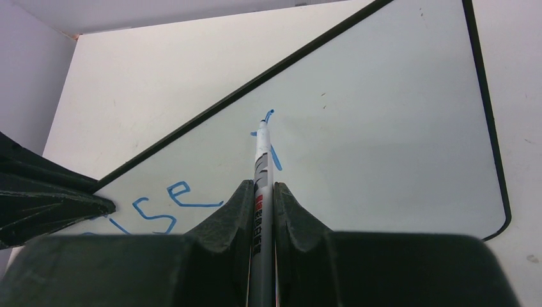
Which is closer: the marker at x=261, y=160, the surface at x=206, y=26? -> The marker at x=261, y=160.
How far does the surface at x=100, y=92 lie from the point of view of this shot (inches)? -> 24.9 inches.
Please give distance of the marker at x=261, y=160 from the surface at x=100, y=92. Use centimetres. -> 63.6 centimetres.
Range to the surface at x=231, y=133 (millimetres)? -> 216 millimetres.
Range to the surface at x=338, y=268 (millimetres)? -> 30 millimetres.
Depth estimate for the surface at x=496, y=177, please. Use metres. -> 0.265 metres.
